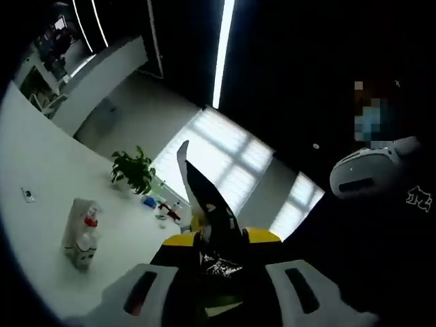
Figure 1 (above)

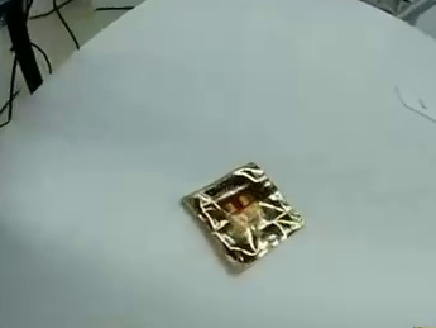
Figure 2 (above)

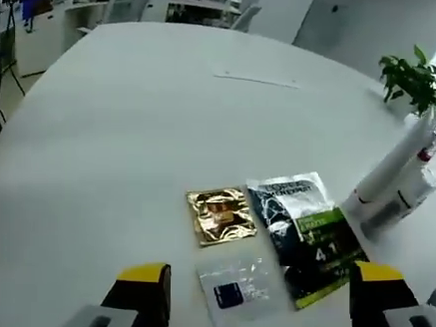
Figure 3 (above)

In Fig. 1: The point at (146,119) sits two hundred sixty-three centimetres from the camera.
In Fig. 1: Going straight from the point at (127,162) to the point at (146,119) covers two hundred twelve centimetres.
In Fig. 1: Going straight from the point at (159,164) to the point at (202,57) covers two hundred eight centimetres.
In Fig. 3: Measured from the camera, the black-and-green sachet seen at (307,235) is twenty-one centimetres away.
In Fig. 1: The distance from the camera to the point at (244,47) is one hundred fifty-one centimetres.
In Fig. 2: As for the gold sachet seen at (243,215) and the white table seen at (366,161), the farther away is the white table.
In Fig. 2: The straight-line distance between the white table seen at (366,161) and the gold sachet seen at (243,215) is thirteen centimetres.
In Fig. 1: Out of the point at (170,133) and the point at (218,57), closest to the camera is the point at (218,57).
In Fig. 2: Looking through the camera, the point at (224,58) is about thirty centimetres away.
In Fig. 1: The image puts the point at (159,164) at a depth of two hundred forty-nine centimetres.
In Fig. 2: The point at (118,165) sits twenty centimetres from the camera.
